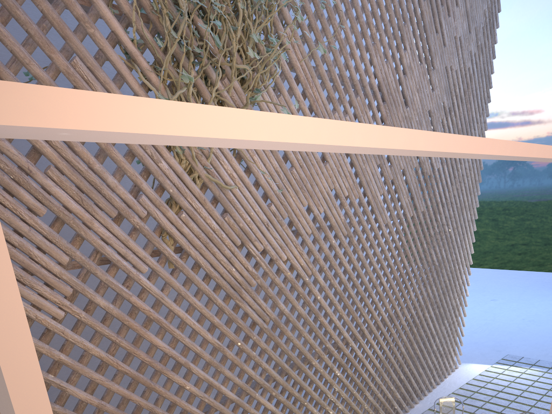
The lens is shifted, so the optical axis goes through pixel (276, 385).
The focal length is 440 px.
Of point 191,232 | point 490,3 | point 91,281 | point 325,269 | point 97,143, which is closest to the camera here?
point 97,143

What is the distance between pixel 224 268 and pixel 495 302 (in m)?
7.23

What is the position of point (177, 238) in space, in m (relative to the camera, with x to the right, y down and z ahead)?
(-0.38, -0.57, 1.73)

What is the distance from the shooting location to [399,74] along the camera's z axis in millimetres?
2780

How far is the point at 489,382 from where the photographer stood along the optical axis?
4608 mm

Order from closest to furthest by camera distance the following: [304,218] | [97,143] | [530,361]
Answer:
[97,143] → [304,218] → [530,361]

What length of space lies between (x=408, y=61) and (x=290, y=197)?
1492mm

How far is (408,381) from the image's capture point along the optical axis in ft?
13.6

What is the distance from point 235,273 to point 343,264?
97 centimetres

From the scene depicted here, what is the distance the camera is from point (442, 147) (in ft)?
0.66

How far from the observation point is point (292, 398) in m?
4.52

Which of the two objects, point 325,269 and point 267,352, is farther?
point 325,269

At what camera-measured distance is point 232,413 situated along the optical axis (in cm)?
220

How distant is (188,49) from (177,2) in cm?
24

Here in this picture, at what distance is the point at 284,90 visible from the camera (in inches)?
79.5

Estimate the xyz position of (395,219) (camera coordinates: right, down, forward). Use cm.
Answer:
(84, -117, 312)

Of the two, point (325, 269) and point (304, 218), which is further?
point (325, 269)

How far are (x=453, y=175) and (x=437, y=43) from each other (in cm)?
98

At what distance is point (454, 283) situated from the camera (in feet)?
14.5

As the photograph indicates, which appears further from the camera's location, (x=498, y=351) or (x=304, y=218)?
(x=498, y=351)

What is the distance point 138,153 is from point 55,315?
0.63 meters

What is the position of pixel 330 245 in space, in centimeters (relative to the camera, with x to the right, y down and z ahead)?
(33, -85, 269)

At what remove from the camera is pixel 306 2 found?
6.62 ft
